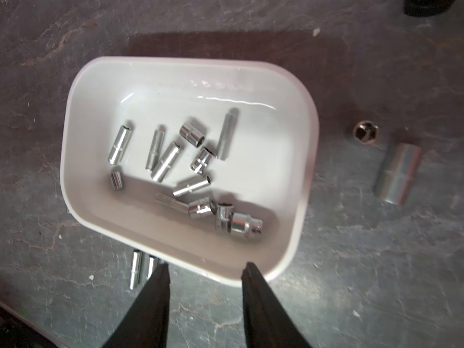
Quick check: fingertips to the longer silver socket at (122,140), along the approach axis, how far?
19.1 cm

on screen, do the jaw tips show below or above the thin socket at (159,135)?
Below

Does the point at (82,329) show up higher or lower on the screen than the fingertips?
Lower

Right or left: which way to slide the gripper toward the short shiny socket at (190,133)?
Left

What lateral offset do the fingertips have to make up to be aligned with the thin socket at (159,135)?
Left: 5.4 cm

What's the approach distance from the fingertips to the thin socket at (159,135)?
17.9 cm

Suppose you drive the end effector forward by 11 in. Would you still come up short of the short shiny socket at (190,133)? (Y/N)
N

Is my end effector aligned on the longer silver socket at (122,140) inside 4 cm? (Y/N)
N

